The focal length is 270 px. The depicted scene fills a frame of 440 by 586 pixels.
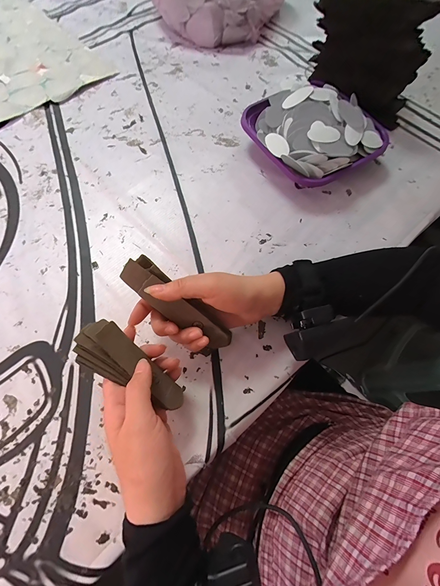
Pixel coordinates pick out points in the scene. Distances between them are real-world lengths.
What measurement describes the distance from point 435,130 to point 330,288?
430 mm

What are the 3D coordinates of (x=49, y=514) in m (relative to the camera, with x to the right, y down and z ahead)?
(-0.158, 0.205, 0.248)

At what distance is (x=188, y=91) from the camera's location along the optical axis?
1.614 ft

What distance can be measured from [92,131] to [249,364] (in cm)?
44.7

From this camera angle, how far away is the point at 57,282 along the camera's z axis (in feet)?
1.110

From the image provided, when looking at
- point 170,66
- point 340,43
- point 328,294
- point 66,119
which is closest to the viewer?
point 328,294

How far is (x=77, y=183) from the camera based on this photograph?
1.316 ft

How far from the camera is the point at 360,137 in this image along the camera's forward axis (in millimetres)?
390

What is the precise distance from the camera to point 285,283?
0.903 ft

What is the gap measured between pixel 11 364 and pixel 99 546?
20.2 cm

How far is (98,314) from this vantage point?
0.324 m

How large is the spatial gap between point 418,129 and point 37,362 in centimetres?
69.2

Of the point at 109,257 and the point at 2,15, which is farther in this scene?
the point at 2,15

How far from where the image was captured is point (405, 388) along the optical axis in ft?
2.797

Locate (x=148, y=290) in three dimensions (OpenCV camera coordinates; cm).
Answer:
(-6.5, -0.2, 24.4)

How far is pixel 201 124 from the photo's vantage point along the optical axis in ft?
1.505

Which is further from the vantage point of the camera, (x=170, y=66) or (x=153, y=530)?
(x=170, y=66)

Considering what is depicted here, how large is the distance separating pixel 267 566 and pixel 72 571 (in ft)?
0.682

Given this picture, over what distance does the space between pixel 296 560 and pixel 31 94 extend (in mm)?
765

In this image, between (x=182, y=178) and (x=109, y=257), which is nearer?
(x=109, y=257)

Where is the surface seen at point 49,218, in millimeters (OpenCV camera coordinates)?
(-239, -104, 375)

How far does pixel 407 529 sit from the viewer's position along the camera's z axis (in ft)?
0.558

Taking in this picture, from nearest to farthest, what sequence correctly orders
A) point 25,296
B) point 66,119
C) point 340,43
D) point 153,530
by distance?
point 153,530 < point 25,296 < point 340,43 < point 66,119
